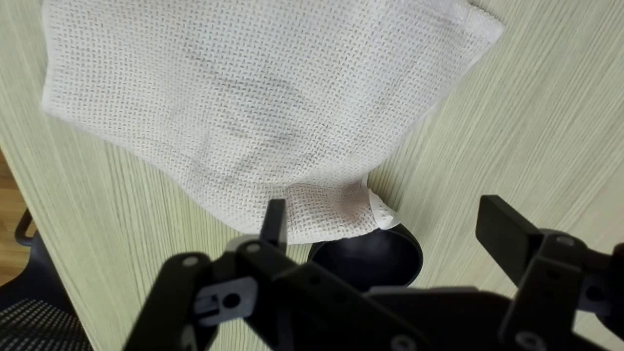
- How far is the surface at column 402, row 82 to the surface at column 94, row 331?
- around 58.0 cm
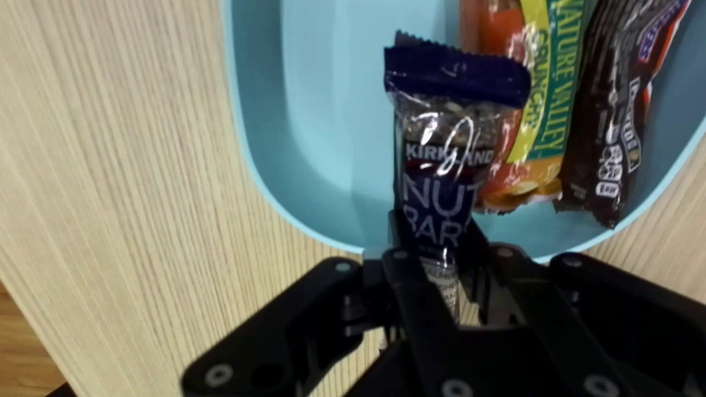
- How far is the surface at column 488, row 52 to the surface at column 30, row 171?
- around 24.3 cm
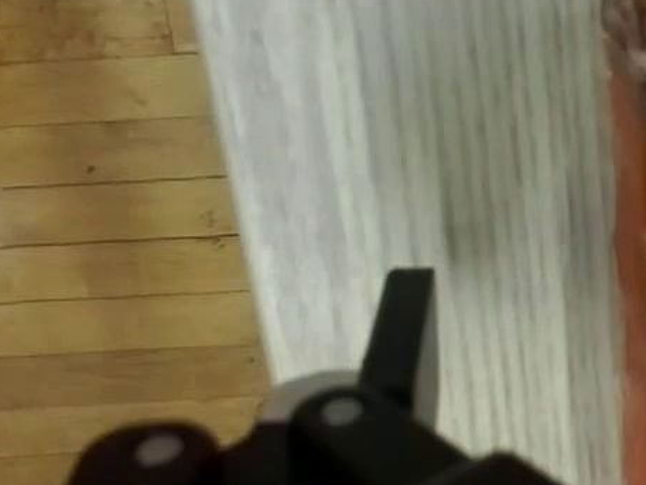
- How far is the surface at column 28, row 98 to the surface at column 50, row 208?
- around 10.6 cm
